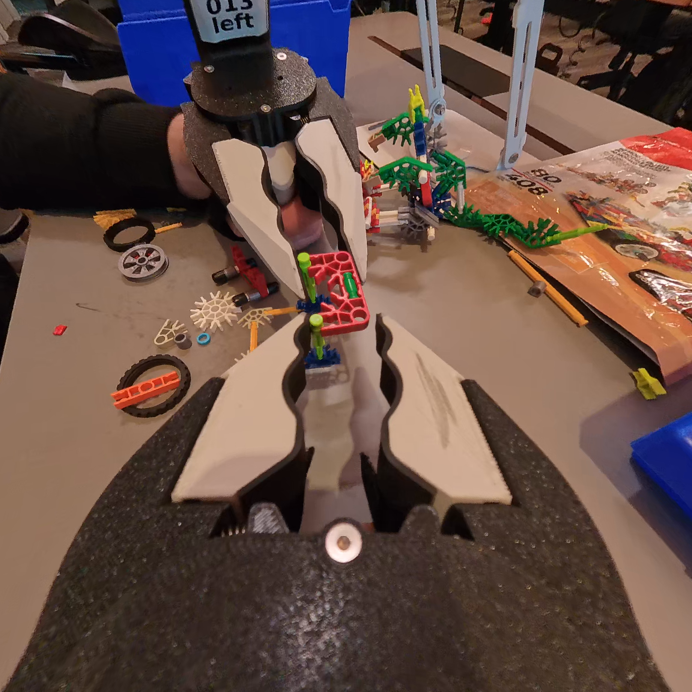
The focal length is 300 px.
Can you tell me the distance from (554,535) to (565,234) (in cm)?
24.9

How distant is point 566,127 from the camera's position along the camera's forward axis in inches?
15.92

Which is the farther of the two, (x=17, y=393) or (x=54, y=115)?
(x=54, y=115)

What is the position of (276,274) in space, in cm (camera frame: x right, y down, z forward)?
(-3.7, -3.8, 16.0)

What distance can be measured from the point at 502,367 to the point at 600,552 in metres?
0.169

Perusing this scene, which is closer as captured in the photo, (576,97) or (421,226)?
(421,226)

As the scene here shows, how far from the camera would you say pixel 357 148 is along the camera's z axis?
0.576 ft

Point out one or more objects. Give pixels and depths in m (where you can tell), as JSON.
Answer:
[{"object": "red panel", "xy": [354, 313], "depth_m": 0.139}, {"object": "bag", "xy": [609, 231]}, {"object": "built model", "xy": [418, 176], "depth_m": 0.219}]

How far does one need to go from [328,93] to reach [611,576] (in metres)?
0.241

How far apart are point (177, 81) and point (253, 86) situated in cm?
32.1

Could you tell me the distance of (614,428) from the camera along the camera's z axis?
184 mm

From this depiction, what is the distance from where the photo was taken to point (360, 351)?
0.219 metres

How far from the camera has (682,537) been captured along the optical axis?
15.3 cm

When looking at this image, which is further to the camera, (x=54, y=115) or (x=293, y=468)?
(x=54, y=115)

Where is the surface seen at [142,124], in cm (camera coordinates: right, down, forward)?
(-17.3, -18.8, 25.8)

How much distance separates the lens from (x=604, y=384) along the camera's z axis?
0.201m

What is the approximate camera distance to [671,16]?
1325 millimetres

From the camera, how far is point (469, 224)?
0.289 meters
